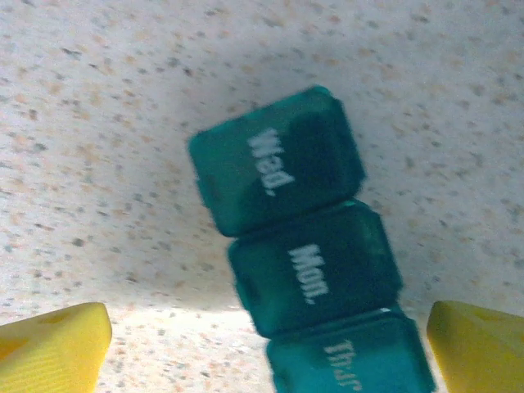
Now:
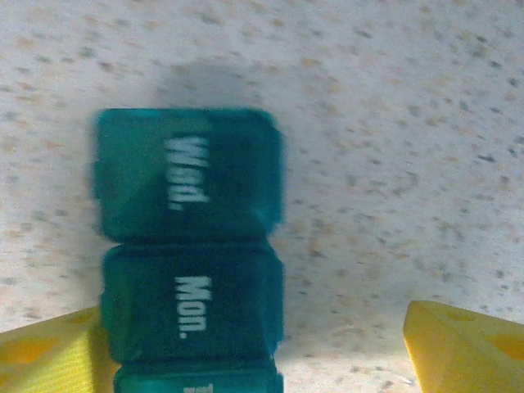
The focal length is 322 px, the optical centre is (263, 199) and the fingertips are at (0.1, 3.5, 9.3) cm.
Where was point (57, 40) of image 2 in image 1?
[152, 54]
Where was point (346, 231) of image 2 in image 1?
[406, 213]
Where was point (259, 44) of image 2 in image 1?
[317, 40]
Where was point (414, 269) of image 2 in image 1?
[481, 254]
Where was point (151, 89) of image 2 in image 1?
[223, 88]
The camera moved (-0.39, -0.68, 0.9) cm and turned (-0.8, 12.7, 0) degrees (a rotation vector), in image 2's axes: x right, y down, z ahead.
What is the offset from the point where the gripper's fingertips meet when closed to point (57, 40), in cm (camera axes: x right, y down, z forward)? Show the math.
Same point in image 1: (152, 54)
Lens distortion: small
Without the rotation = (152, 54) rotated by (0.8, -12.7, 0) degrees = (63, 32)
Parallax in y = 32 − 40 = -8 px, too small to triangulate
Depth by eye ≈ 8.3 cm
Right of the camera = (x − centre x) × depth ÷ focal length = (57 − 263) × 8.3 ÷ 322 = -5.3 cm
Down from the camera = (y − centre y) × depth ÷ focal length = (40 − 199) × 8.3 ÷ 322 = -4.1 cm
From the fingertips = (right, down, depth) − fingertips = (-5.3, -4.1, 8.3) − (0.1, 3.5, 9.3) = (-5.4, -7.6, -1.0) cm
Between the fingers? no
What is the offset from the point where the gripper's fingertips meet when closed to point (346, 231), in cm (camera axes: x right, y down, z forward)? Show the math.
Same point in image 1: (406, 213)
Lens distortion: small
Without the rotation = (406, 213) rotated by (0.8, -12.7, 0) degrees = (327, 208)
Parallax in y = 208 − 231 = -23 px
Pixels from centre = 208 − 199 = 9 px
Depth = (focal length × move down − pixels from centre × move ahead) ÷ parallax = (322 × (-0.68) − 9 × 0.9) ÷ (-23) = (-218.96 − 8.1) ÷ (-23) = -227.06 ÷ (-23) = 9.9 cm
Right of the camera = (x − centre x) × depth ÷ focal length = (346 − 263) × 9.9 ÷ 322 = 2.6 cm
Down from the camera = (y − centre y) × depth ÷ focal length = (231 − 199) × 9.9 ÷ 322 = 1.0 cm
From the fingertips = (right, down, depth) − fingertips = (2.6, 1.0, 9.9) − (0.1, 3.5, 9.3) = (2.5, -2.5, 0.6) cm
Between the fingers? no
